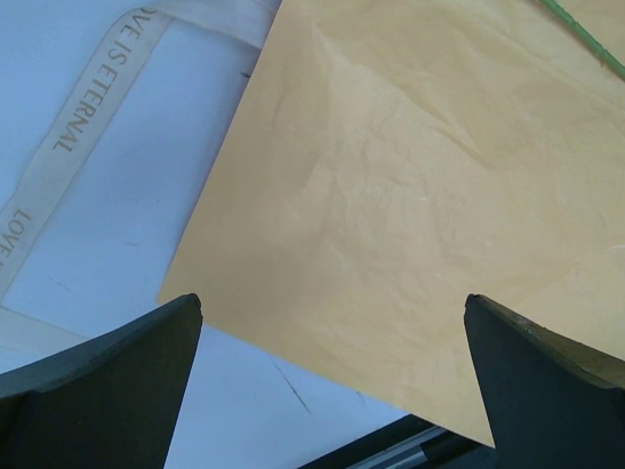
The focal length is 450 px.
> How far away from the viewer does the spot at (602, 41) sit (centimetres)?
26.2
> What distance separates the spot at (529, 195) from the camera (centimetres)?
28.4
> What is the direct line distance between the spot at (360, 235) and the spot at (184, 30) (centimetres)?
15.5
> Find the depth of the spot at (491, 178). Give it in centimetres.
27.9
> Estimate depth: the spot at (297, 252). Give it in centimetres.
28.7
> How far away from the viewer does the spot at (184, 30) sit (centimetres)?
25.6
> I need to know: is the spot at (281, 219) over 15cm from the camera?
Yes
